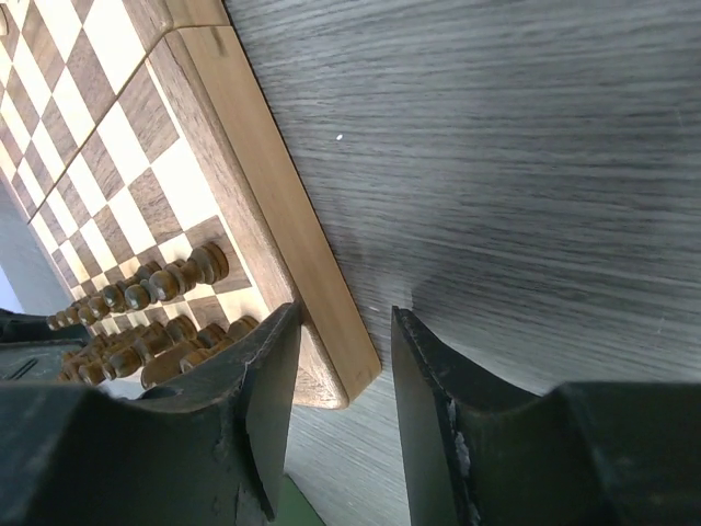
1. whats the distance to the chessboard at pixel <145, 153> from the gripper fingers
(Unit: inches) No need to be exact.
Approx. 4 inches.
